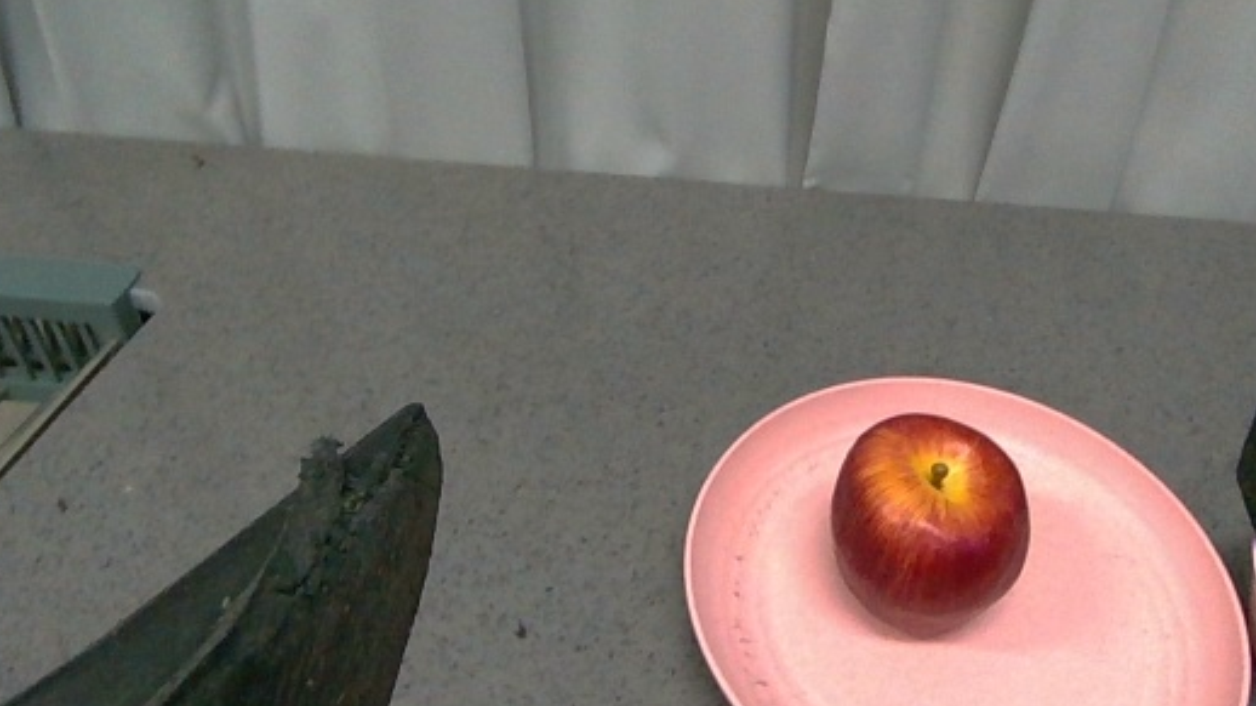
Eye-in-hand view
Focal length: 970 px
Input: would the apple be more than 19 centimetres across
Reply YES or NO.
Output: NO
